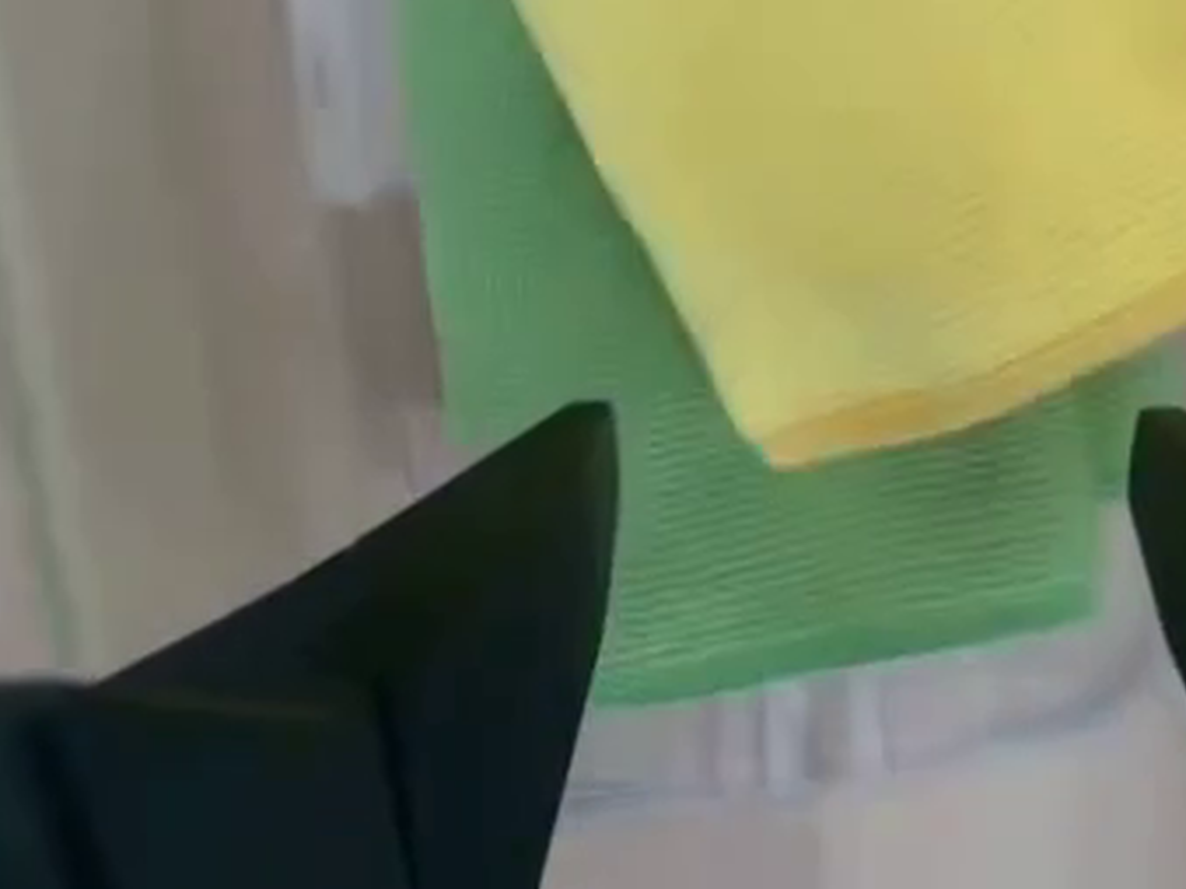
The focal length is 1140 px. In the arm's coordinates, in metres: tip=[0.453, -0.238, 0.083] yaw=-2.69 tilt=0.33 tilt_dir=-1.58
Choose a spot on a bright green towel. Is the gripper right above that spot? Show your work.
Bright green towel: at (690, 467)
Where the gripper would land: (794, 409)
Gap right in the image ≈ -0.012 m
Gap up in the image ≈ -0.012 m
Image right, in the arm's axes = (cos(yaw), sin(yaw)) = (cos(-2.69), sin(-2.69)) = (-0.900, -0.436)
Image up, in the arm's axes = (-sin(yaw), cos(yaw)) = (0.436, -0.900)
Move = gap right * image right + gap up * image up = -0.012 * (-0.900, -0.436) + (-0.012) * (0.436, -0.900) = (0.006, 0.016) m
Target = tip + move = (0.453, -0.238) + (0.006, 0.016) = (0.459, -0.222) m
Length of the move = sqrt(0.006^2 + 0.016^2) = 0.017 m
Lined up (within 0.02 m)? 0.017 < 0.02, so yes
